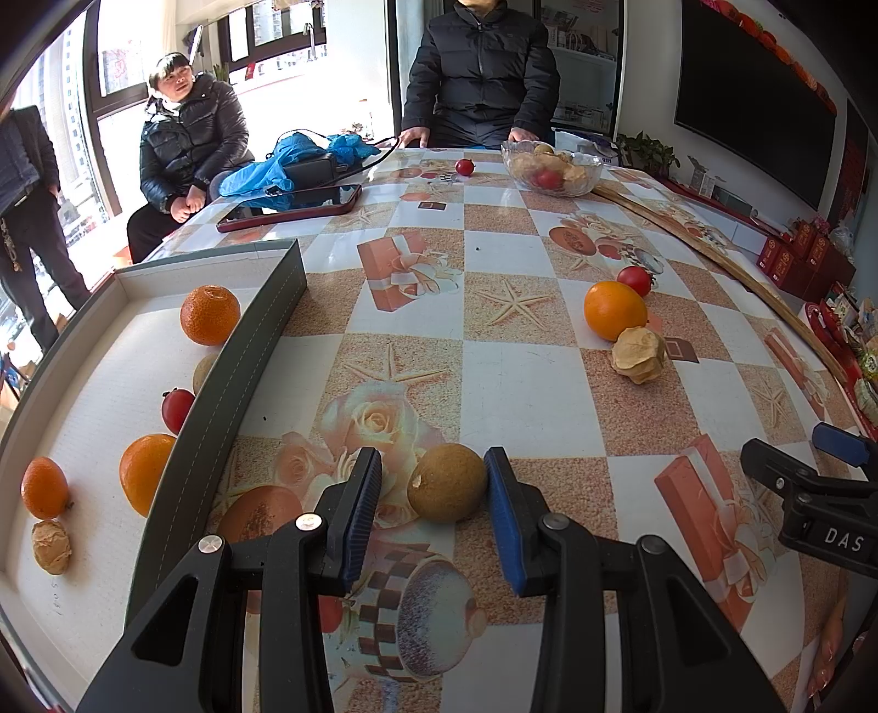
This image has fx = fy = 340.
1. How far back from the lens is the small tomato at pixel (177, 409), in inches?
Approximately 5 in
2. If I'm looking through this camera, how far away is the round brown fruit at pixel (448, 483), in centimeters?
Approximately 10 cm
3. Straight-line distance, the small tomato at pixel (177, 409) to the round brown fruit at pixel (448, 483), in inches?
Approximately 5 in
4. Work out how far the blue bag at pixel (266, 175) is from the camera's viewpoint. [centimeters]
Approximately 34 cm
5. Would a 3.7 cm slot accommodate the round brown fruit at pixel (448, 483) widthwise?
Yes
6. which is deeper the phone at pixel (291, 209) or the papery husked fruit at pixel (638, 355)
The phone
